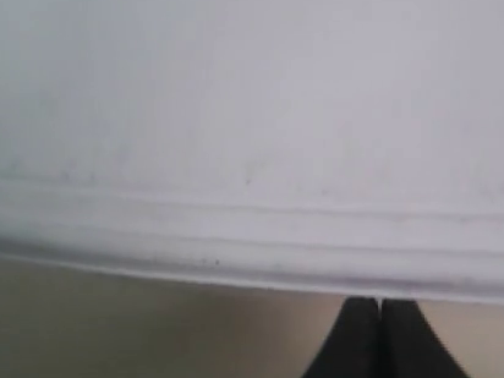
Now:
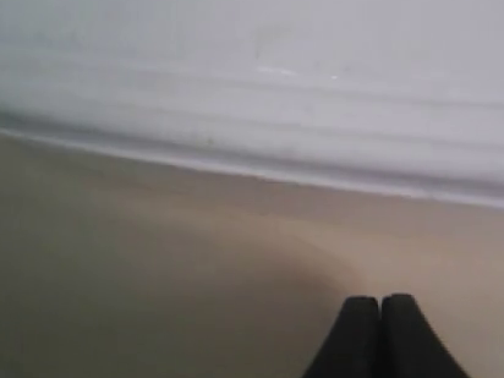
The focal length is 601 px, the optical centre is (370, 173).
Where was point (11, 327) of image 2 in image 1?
[77, 356]
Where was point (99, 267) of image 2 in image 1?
[154, 297]
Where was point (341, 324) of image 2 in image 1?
on the gripper
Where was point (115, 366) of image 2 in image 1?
out of view
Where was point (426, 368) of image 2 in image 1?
on the gripper
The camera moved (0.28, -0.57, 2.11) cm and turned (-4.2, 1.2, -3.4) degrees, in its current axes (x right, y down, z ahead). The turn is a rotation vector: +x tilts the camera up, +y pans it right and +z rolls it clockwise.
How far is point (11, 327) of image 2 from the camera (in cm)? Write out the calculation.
Match in image 1: (77, 356)
Lens distortion: small
Without the rotation = (77, 356) rotated by (4.2, -1.2, 3.4) degrees = (58, 293)
Parallax in x = 58 − 11 = 47 px
Pixels from centre = 58 − 370 = -312 px
Depth = (focal length × move right − pixels from centre × move ahead) / parallax = (601 × 0.28 − (-312) × 2.11) / 47 = (168.28 − (-658.32)) / 47 = 826.6 / 47 = 17.6 cm
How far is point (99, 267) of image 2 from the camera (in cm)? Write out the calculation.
Match in image 1: (154, 297)
Lens distortion: small
Without the rotation = (154, 297) rotated by (4.2, -1.2, 3.4) degrees = (137, 239)
Parallax in x = 137 − 99 = 38 px
Pixels from centre = 137 − 370 = -233 px
Depth = (focal length × move right − pixels from centre × move ahead) / parallax = (601 × 0.28 − (-233) × 2.11) / 38 = (168.28 − (-491.63)) / 38 = 659.91 / 38 = 17.4 cm
